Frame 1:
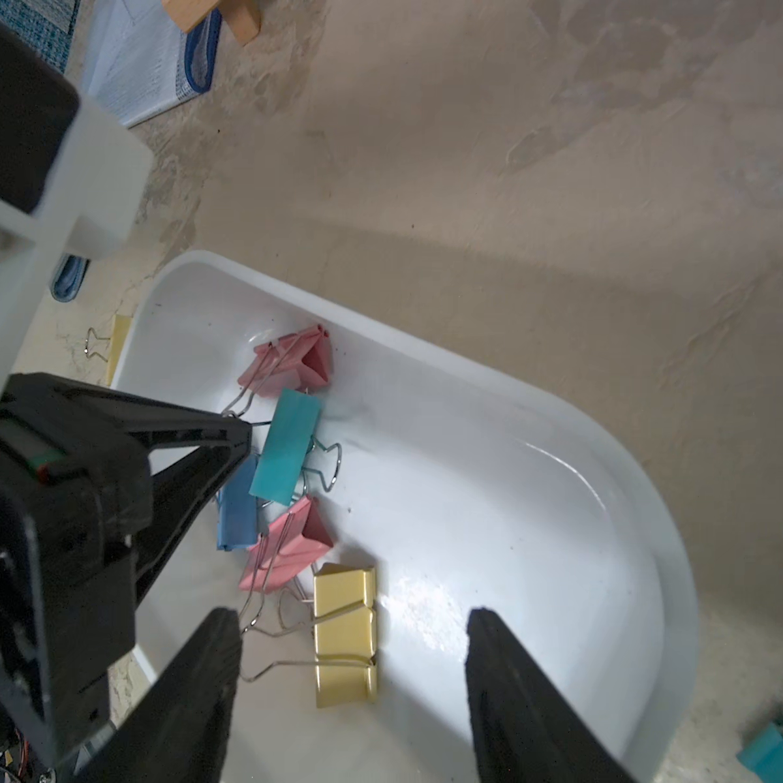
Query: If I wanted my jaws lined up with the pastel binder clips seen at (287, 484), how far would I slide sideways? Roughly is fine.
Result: 3 centimetres left
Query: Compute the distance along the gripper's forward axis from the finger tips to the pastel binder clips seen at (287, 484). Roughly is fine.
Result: about 11 centimetres
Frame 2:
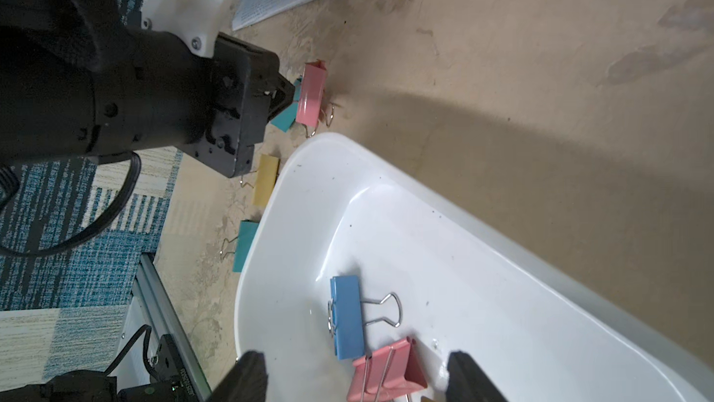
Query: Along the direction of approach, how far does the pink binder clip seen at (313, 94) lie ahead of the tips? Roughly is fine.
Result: about 24 centimetres
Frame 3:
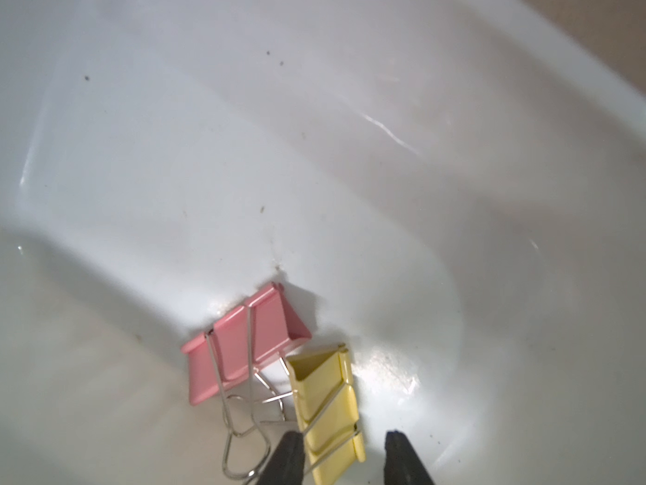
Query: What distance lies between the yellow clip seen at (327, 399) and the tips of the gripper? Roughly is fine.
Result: about 4 centimetres
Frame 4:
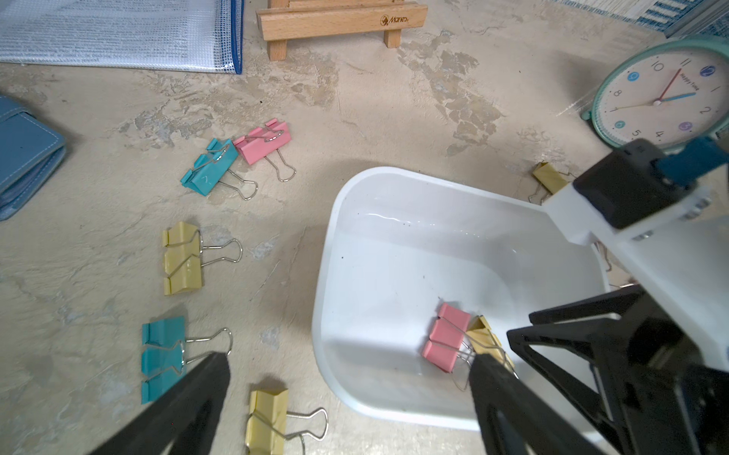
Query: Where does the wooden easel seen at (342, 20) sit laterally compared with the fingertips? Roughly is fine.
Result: 1 centimetre left
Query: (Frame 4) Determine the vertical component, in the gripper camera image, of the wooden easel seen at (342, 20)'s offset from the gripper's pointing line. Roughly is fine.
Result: 14 centimetres up
